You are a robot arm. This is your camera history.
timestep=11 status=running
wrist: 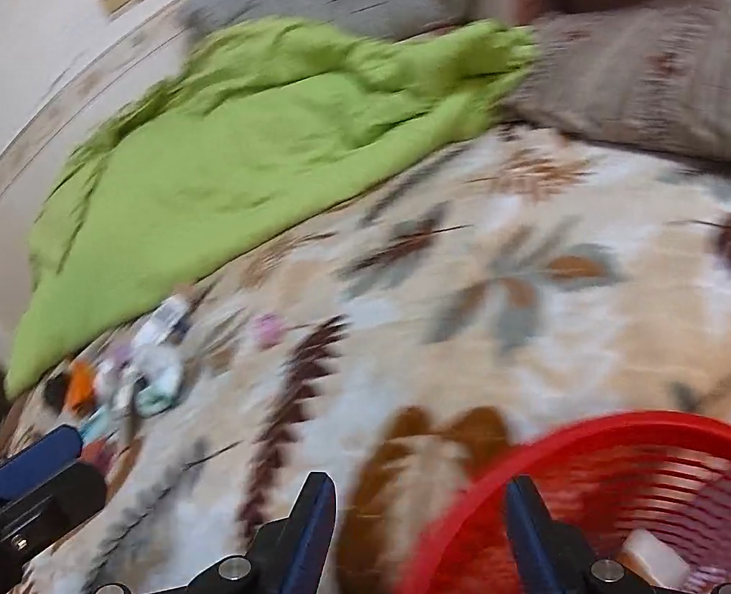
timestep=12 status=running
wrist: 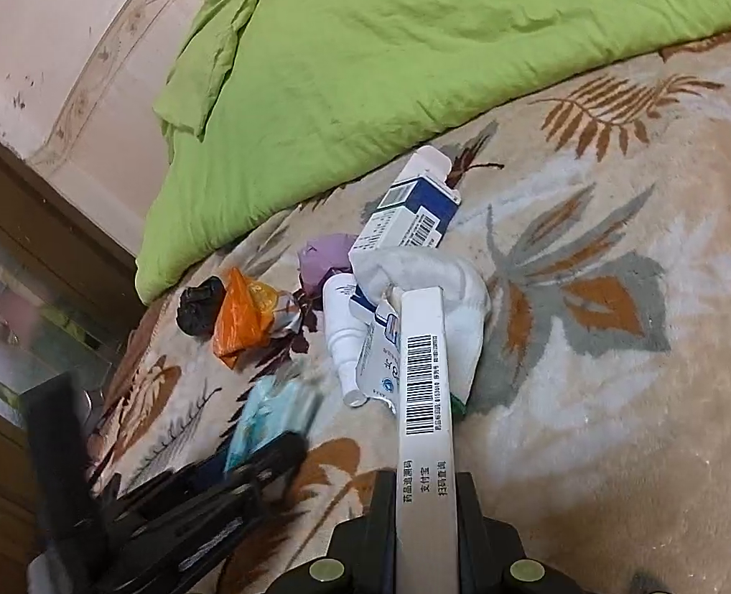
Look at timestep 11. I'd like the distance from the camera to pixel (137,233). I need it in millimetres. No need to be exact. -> 771
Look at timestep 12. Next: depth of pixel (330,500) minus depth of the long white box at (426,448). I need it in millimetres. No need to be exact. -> 104
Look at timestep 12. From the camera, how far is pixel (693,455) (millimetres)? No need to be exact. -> 110
